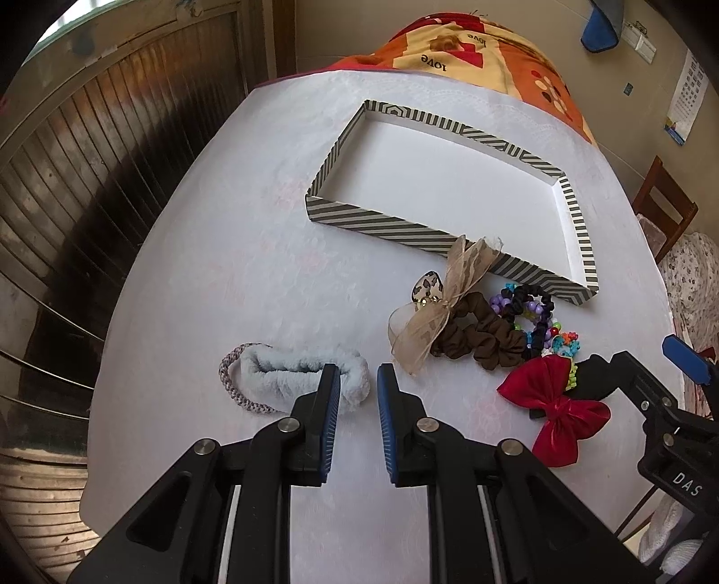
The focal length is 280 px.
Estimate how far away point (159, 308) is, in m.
0.211
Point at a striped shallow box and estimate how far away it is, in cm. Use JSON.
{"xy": [326, 211], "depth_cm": 24.8}
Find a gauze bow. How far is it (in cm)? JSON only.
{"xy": [468, 264], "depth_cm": 19.5}
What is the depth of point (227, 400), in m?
0.188
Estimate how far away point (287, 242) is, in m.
0.254
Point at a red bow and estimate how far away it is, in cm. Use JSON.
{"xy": [538, 384], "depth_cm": 18.0}
